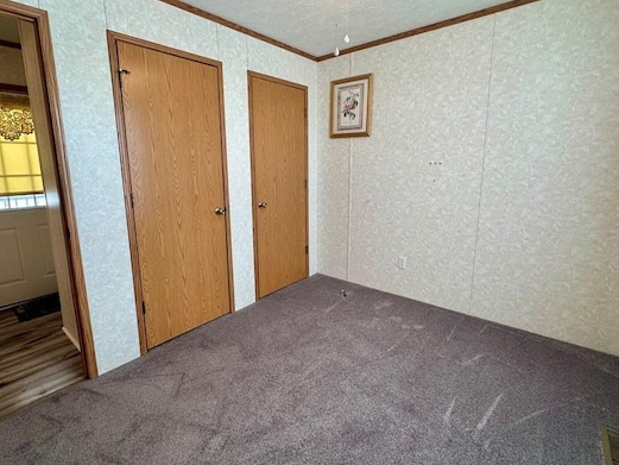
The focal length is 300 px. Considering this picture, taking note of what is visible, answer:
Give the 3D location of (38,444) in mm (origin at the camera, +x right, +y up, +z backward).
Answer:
(-1333, -1032, -1528)

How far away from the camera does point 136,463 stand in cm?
144

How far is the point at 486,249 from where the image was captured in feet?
8.33

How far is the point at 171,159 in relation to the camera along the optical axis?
2.18 meters

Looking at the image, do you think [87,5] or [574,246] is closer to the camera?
[87,5]

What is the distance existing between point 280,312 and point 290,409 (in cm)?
114

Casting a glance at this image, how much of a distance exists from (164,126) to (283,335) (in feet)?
5.93

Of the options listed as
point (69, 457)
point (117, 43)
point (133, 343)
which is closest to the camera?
point (69, 457)

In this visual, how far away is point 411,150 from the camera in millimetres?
2776

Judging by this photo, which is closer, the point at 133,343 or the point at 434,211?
the point at 133,343

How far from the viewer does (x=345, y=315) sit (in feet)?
9.05

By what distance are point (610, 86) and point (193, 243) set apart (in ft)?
9.96

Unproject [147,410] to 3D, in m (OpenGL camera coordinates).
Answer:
(-0.90, -0.98, -1.73)

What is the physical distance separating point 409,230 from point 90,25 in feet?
9.27

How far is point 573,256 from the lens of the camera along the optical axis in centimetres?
220

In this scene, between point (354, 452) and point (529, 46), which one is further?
point (529, 46)

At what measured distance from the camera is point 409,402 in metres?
1.81

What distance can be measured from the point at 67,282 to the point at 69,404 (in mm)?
826

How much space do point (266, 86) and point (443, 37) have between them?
61.2 inches

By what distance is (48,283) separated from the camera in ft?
10.3

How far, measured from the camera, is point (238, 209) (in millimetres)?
2739

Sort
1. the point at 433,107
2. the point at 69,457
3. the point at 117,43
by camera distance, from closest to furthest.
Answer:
the point at 69,457 → the point at 117,43 → the point at 433,107

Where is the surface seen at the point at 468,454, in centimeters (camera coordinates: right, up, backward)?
(73, -102, -150)
